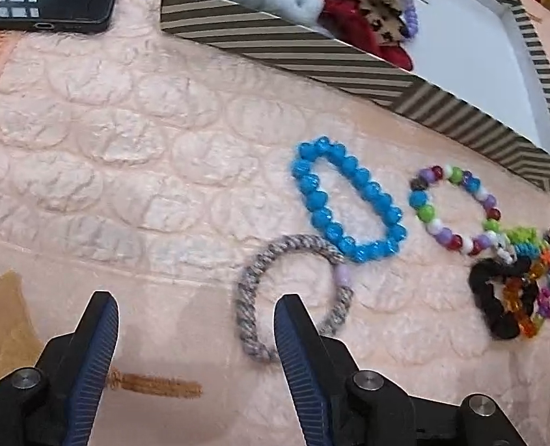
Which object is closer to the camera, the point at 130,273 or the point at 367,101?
the point at 130,273

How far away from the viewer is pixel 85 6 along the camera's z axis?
187 millimetres

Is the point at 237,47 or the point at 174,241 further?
the point at 237,47

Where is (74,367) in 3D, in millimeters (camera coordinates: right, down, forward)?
(-43, 33, 78)

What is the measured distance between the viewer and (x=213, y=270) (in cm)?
17.4

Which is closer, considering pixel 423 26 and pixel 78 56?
pixel 78 56

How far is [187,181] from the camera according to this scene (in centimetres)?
18.3

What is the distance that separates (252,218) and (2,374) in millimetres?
132

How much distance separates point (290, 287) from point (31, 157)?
13.5cm

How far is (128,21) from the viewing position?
0.200 meters

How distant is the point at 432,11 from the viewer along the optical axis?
1.001 ft

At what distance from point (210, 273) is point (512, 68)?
354 millimetres

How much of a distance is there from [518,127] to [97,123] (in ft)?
1.062

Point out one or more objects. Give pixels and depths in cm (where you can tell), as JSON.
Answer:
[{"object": "black scrunchie", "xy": [493, 298], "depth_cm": 21.5}, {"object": "striped box", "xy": [265, 45], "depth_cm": 20.4}, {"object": "blue bead bracelet", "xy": [314, 168]}, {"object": "multicoloured bead bracelet", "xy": [421, 201]}, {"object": "grey braided band", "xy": [252, 292]}]

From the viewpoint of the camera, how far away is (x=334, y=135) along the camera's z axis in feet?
0.718

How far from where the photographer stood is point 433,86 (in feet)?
0.685

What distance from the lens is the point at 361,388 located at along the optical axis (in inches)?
3.15

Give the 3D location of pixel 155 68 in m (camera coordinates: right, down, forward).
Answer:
(-0.061, -0.082, 0.195)
